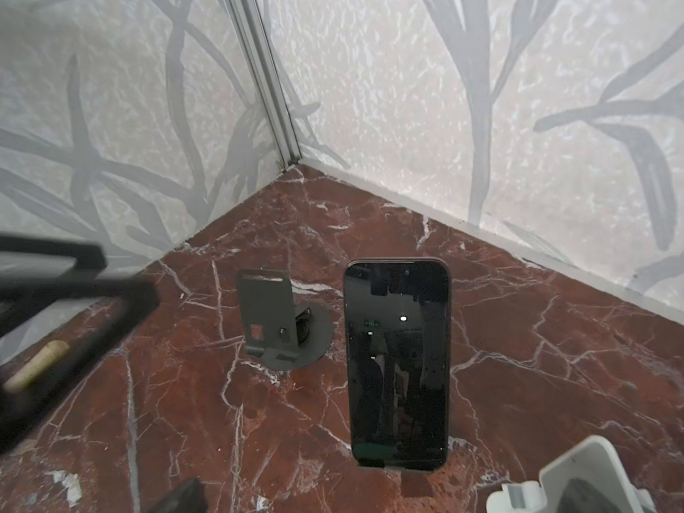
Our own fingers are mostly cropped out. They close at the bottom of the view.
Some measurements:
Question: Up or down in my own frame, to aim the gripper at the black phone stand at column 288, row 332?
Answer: down

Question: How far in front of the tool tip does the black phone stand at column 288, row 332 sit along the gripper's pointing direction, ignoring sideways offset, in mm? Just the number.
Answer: 225

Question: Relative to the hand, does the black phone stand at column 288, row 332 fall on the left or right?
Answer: left

